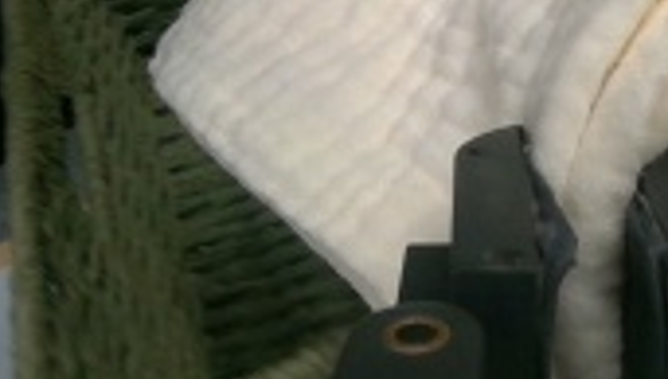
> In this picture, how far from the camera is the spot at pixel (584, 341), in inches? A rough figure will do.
3 inches
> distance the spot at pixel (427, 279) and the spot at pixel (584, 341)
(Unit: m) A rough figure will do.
0.02 metres
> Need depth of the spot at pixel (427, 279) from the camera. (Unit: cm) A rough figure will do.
9 centimetres
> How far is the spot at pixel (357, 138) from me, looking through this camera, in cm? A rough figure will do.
16 centimetres
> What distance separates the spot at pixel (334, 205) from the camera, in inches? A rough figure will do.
6 inches
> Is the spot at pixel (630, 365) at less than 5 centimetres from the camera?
No
